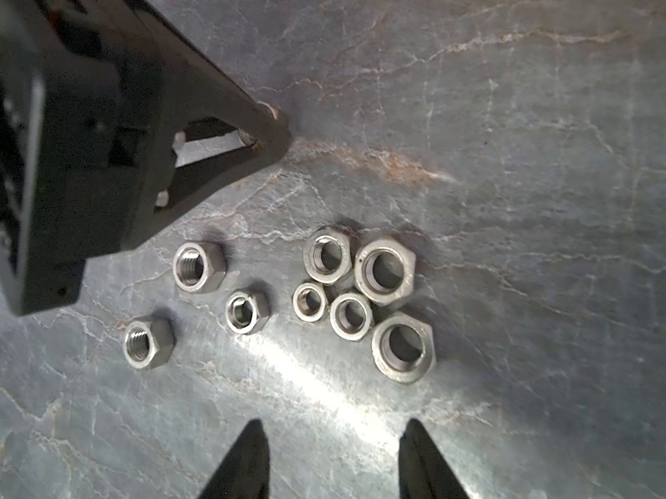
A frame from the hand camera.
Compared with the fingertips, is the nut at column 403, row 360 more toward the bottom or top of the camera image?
Top.

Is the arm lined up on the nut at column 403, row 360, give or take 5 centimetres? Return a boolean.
True

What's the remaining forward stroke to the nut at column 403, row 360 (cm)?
About 4.5 centimetres.

